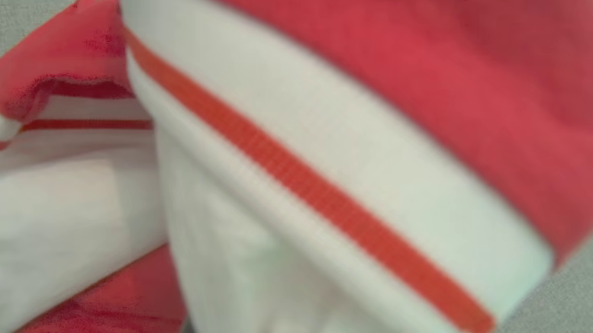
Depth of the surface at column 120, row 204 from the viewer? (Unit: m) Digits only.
0.103
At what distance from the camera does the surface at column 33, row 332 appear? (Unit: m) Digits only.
0.104
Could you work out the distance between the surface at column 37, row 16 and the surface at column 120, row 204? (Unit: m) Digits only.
0.193
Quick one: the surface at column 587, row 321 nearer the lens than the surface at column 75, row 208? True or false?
false
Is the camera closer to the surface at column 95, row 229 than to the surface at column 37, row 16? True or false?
true
